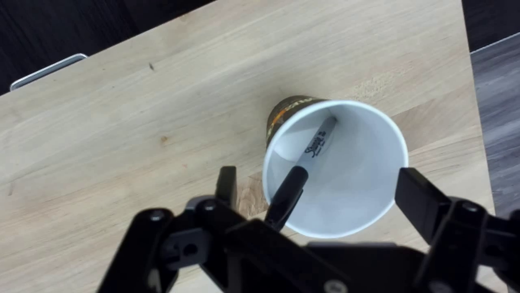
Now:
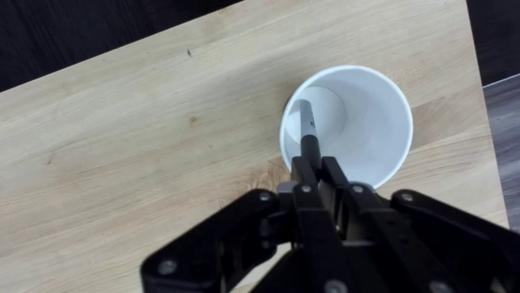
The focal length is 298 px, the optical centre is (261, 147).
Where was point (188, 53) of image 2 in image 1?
[151, 67]
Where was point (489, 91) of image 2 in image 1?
[480, 55]
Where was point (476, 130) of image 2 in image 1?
[467, 132]
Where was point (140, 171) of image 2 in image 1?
[112, 196]
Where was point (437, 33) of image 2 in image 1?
[428, 30]
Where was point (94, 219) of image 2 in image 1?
[69, 247]
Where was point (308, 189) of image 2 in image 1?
on the gripper
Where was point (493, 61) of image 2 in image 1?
[484, 24]
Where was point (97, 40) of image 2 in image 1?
[64, 20]
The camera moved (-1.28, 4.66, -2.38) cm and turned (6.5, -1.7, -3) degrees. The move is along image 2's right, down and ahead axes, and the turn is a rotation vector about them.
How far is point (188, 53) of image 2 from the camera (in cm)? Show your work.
In image 1: (151, 67)
Lens distortion: small
With the camera's turn undone = (151, 67) rotated by (-6.5, 1.7, 3) degrees = (167, 98)
Shift in y = 98 − 53 = 45 px
Pixels from centre = 98 − 147 = -49 px
Depth = (focal length × move down − pixels from centre × move ahead) / shift = (298 × 4.66 − (-49) × (-2.38)) / 45 = (1388.68 − 116.62) / 45 = 1272.06 / 45 = 28.3 cm
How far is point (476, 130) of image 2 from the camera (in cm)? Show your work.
In image 1: (467, 132)
Lens distortion: small
With the camera's turn undone = (467, 132) rotated by (-6.5, 1.7, 3) degrees = (481, 177)
Shift in y = 177 − 130 = 47 px
Pixels from centre = 177 − 147 = 30 px
Depth = (focal length × move down − pixels from centre × move ahead) / shift = (298 × 4.66 − 30 × (-2.38)) / 47 = (1388.68 − (-71.4)) / 47 = 1460.08 / 47 = 31.1 cm
